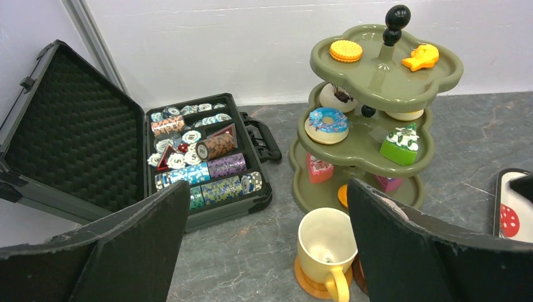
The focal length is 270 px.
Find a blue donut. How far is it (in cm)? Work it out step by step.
Pixel: (322, 112)
Opposite edges: (309, 120), (347, 120)
Span in pixels = 347 - 309 = 38 px
Real span ~ 6.0 cm
Distance = focal length * real span / span in pixels = 270 * 6.0 / 38 = 42.6 cm
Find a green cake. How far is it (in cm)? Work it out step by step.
Pixel: (398, 150)
Opposite edges: (389, 134), (417, 149)
Span in pixels = sqrt((417 - 389)**2 + (149 - 134)**2) = 32 px
Real span ~ 4.3 cm
Distance = focal length * real span / span in pixels = 270 * 4.3 / 32 = 36.3 cm
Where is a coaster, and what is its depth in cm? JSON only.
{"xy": [315, 289], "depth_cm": 39.9}
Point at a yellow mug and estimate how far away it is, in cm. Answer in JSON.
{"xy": [326, 240], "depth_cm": 41.1}
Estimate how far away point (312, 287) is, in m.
0.40
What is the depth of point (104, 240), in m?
0.07
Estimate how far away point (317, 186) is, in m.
0.53
